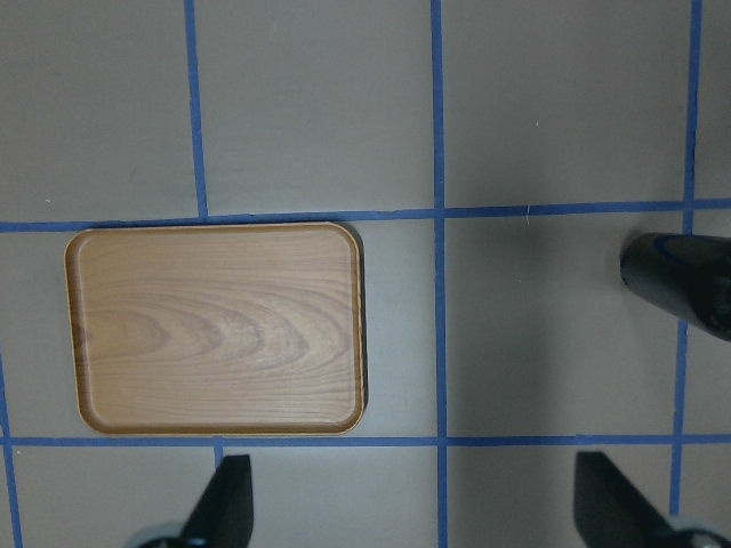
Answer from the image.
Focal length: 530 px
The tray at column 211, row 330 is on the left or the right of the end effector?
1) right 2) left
2

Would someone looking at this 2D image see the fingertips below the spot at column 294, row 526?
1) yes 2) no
2

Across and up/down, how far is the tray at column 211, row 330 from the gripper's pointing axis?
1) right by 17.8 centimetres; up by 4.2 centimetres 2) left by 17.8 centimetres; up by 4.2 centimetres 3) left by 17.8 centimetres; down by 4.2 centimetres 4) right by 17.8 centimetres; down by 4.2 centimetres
3

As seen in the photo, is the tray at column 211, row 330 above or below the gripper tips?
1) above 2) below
1

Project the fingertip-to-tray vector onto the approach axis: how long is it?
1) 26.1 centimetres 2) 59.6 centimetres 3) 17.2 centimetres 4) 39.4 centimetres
4

